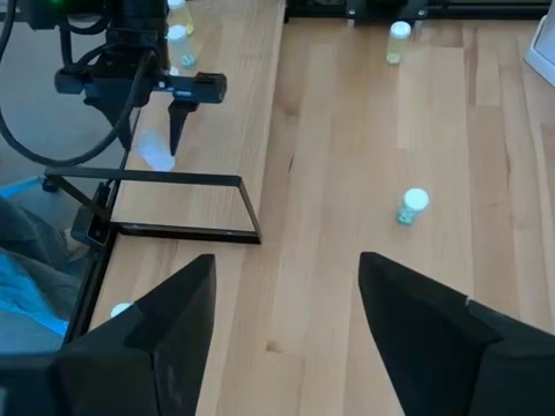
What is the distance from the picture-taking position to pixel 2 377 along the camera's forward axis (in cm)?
3.3

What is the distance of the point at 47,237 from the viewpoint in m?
1.280

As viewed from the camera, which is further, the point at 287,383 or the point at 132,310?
the point at 287,383

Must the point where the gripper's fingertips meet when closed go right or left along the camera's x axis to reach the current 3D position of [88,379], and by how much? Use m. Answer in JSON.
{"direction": "left", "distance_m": 0.024}

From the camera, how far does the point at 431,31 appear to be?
61.0cm

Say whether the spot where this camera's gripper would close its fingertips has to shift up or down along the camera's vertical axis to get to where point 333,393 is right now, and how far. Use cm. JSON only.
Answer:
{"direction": "down", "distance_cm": 19.4}

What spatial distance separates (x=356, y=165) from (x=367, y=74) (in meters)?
0.164

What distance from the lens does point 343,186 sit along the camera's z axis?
0.523m

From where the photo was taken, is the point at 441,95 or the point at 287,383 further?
the point at 441,95

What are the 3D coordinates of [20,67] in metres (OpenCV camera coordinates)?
(-1.370, -0.748, 1.880)

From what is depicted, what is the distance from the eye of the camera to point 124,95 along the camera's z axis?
1.167ft

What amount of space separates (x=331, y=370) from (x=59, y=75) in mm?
443

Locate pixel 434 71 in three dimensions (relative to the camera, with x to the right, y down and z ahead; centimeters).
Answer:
(24.0, -21.1, 58.1)

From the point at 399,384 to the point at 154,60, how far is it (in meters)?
0.359

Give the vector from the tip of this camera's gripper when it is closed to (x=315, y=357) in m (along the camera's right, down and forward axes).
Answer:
(0.039, 0.160, 0.334)

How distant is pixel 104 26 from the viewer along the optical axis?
1.141ft

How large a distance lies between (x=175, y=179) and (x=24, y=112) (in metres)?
1.882

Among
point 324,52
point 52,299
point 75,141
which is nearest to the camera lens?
point 324,52

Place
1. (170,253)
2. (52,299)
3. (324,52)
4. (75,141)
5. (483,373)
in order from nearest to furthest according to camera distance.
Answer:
(483,373) < (170,253) < (324,52) < (52,299) < (75,141)

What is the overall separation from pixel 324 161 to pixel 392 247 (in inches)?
6.03

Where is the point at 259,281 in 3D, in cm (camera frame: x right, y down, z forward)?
(-2.4, 9.5, 48.3)

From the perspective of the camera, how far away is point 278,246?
1.636ft

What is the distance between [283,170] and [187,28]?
28.8 cm

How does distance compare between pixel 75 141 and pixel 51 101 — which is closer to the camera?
pixel 75 141

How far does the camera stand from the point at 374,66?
0.595 m

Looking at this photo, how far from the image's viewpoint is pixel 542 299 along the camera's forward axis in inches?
17.58

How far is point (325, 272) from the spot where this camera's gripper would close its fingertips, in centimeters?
38.1
